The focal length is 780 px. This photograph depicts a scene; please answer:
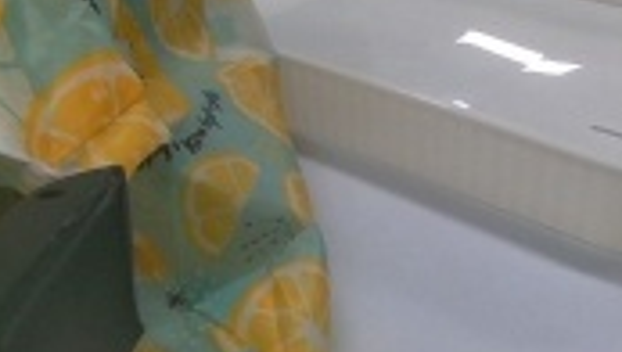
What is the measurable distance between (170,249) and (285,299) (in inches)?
1.37

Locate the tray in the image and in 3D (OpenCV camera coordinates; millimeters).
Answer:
(544, 70), at (110, -50, 360)

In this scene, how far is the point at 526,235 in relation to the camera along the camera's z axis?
0.27 metres

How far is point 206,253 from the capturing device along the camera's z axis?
219 millimetres

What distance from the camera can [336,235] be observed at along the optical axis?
277 mm

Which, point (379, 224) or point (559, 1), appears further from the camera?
point (559, 1)

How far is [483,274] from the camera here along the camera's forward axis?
25.3 centimetres

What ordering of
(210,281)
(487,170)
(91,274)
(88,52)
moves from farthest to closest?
1. (487,170)
2. (210,281)
3. (88,52)
4. (91,274)

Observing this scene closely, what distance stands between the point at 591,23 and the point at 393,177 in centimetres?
16.6

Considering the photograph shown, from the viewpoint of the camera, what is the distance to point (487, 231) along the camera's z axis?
270mm

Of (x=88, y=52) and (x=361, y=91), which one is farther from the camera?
(x=361, y=91)

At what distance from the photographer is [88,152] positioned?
13.9 cm

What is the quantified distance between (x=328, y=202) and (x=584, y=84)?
138mm

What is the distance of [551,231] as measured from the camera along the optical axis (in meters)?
0.27

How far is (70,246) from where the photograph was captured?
7.8 centimetres

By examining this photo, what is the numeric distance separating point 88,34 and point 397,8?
30.8 centimetres

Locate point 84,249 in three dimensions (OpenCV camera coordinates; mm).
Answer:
(-23, 7, 80)

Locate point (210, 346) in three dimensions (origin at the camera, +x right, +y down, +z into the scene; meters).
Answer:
(-0.026, 0.044, 0.205)
